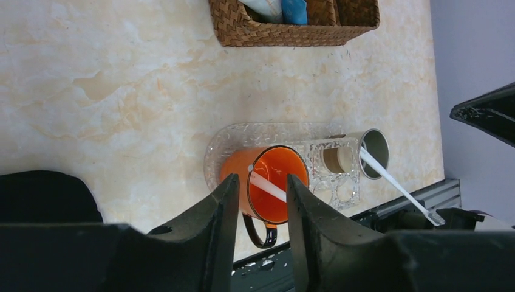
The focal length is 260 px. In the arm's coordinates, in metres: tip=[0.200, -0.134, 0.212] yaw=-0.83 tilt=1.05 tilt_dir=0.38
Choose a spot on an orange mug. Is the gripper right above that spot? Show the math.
Orange mug: at (276, 161)
Where the gripper would land: (176, 172)
Error right in the picture ≈ 0.112 m
Error up in the picture ≈ 0.014 m
Picture right, in the arm's axes = (cos(yaw), sin(yaw)) = (cos(-0.83), sin(-0.83)) = (0.675, -0.738)
Picture up, in the arm's axes = (-sin(yaw), cos(yaw)) = (0.738, 0.675)
Move = error right × picture right + error up × picture up = 0.112 × (0.675, -0.738) + 0.014 × (0.738, 0.675) = (0.086, -0.073) m
New position = tip + move = (0.200, -0.134) + (0.086, -0.073) = (0.286, -0.207) m
Length of the move = √(0.086² + (-0.073)²) = 0.113 m
Lined up (within 0.02 m)? 0.113 ≥ 0.02, so no
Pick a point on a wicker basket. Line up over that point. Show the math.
Wicker basket: at (344, 11)
Where the gripper would land: (176, 172)
Error right in the picture ≈ 0.289 m
Error up in the picture ≈ 0.290 m
Picture right, in the arm's axes = (cos(yaw), sin(yaw)) = (cos(-0.83), sin(-0.83)) = (0.675, -0.738)
Picture up, in the arm's axes = (-sin(yaw), cos(yaw)) = (0.738, 0.675)
Move = error right × picture right + error up × picture up = 0.289 × (0.675, -0.738) + 0.290 × (0.738, 0.675) = (0.409, -0.018) m
New position = tip + move = (0.200, -0.134) + (0.409, -0.018) = (0.609, -0.152) m
Length of the move = √(0.409² + (-0.018)²) = 0.409 m
Lined up already (within 0.02 m)? 0.409 ≥ 0.02, so no
